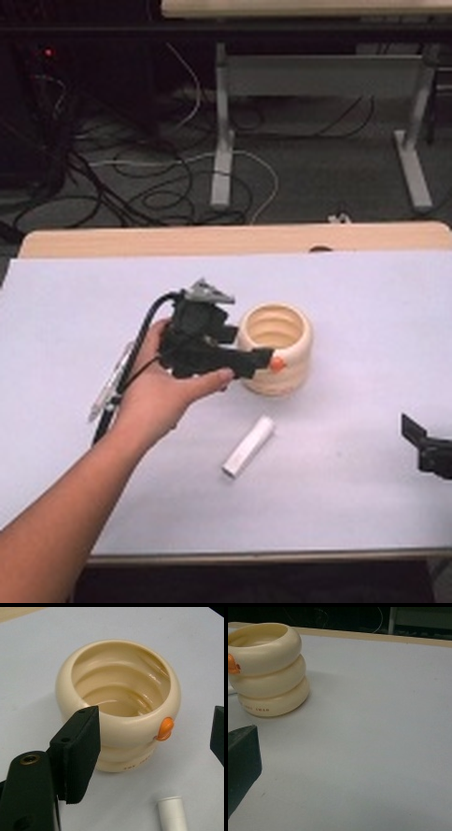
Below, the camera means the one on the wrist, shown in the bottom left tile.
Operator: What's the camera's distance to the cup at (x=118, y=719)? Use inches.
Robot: About 5.5 in from the camera.
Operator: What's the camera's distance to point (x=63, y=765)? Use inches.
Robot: About 2.9 in from the camera.
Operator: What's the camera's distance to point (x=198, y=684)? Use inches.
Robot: About 11.6 in from the camera.
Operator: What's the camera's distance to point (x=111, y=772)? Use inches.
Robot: About 8.7 in from the camera.
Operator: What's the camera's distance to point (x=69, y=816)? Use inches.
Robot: About 7.8 in from the camera.
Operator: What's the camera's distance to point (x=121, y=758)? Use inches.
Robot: About 6.9 in from the camera.
